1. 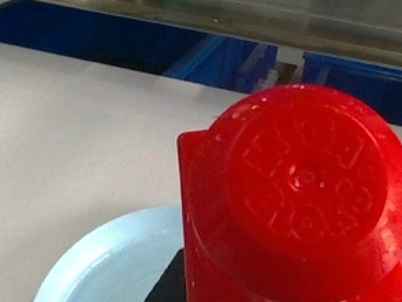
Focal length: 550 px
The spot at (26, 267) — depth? The camera is 0.382 m from the spot at (26, 267).
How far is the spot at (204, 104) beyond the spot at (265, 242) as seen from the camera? It's 0.470 m farther away.
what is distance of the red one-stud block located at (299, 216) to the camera Estimated at 0.066 m.
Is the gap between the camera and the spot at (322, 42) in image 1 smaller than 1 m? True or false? True.
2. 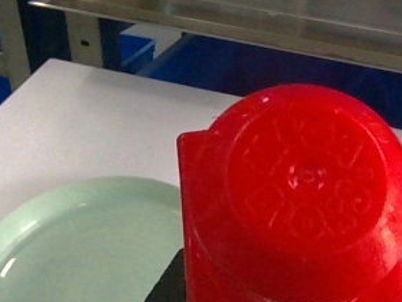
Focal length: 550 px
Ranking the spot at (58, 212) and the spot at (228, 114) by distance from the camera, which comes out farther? The spot at (58, 212) is further away.
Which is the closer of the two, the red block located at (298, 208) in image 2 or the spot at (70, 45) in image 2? The red block located at (298, 208) in image 2 is in front.
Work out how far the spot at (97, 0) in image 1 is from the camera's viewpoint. Close to 0.508 m.
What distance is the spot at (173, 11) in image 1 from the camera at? The camera is 0.489 m from the spot at (173, 11) in image 1.
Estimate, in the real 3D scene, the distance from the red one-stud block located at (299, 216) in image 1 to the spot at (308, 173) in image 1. My estimate is 0.006 m.
